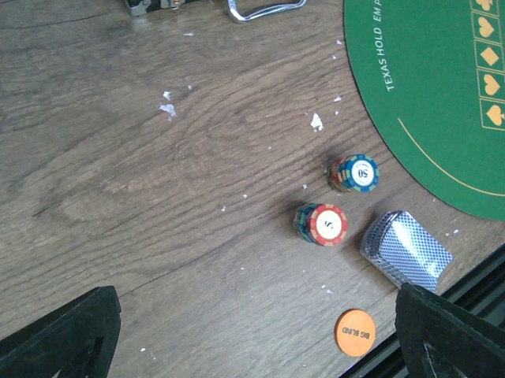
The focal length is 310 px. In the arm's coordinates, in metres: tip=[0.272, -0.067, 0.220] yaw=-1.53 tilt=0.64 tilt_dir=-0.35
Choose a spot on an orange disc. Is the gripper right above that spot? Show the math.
Orange disc: at (355, 328)
Going straight down, the gripper lands at: (197, 261)
Error right in the image ≈ 0.170 m
Error up in the image ≈ -0.077 m
Image right, in the arm's axes = (cos(yaw), sin(yaw)) = (cos(-1.53), sin(-1.53)) = (0.041, -0.999)
Image up, in the arm's axes = (-sin(yaw), cos(yaw)) = (0.999, 0.041)
Move = error right · image right + error up · image up = 0.170 · (0.041, -0.999) + (-0.077) · (0.999, 0.041) = (-0.070, -0.173) m
Target = tip + move = (0.272, -0.067) + (-0.070, -0.173) = (0.202, -0.240) m
Distance to move = √((-0.070)² + (-0.173)²) = 0.187 m
Lined up (within 0.02 m)? 0.187 ≥ 0.02, so no
